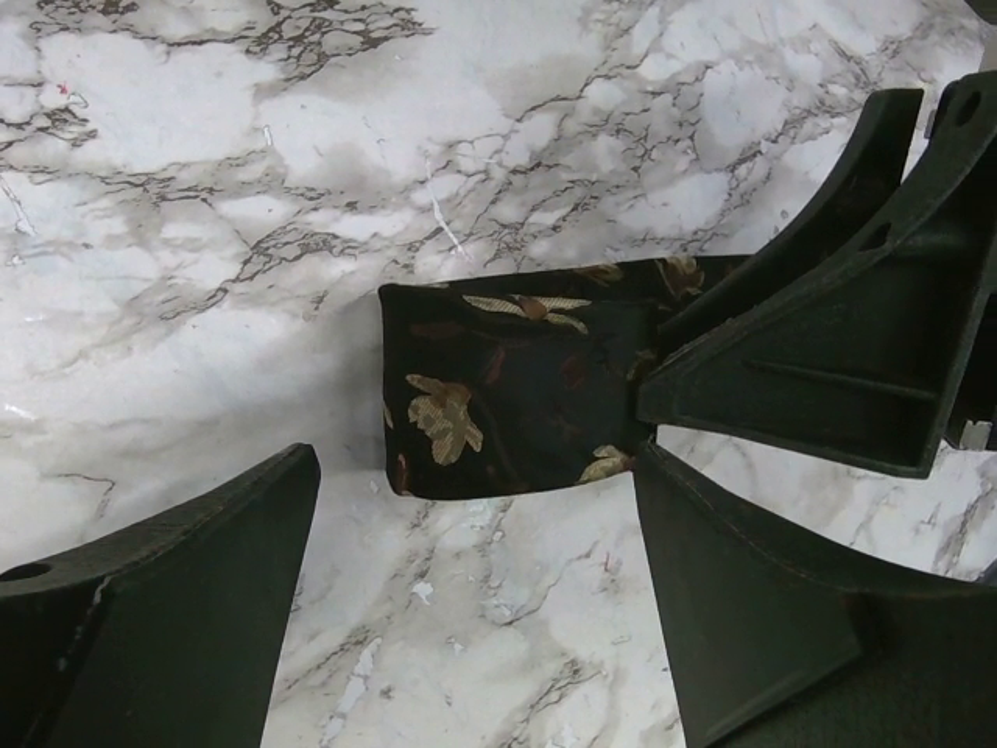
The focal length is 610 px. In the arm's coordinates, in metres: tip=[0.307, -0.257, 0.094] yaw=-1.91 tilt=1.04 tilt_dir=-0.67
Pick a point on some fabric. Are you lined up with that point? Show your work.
Fabric: pixel (514, 373)
Where the gripper would land if lowered vertically: (409, 452)
Offset right in the picture ≈ 0.027 m
Offset up in the picture ≈ 0.025 m
Picture right, in the arm's axes = (cos(yaw), sin(yaw)) = (cos(-1.91), sin(-1.91)) = (-0.333, -0.943)
Picture up, in the arm's axes = (-sin(yaw), cos(yaw)) = (0.943, -0.333)
Move = offset right × picture right + offset up × picture up = 0.027 × (-0.333, -0.943) + 0.025 × (0.943, -0.333) = (0.015, -0.034) m
New position = tip + move = (0.307, -0.257) + (0.015, -0.034) = (0.322, -0.291) m
Distance to move = √(0.015² + (-0.034)²) = 0.037 m
Lined up (within 0.02 m)? 0.037 ≥ 0.02, so no
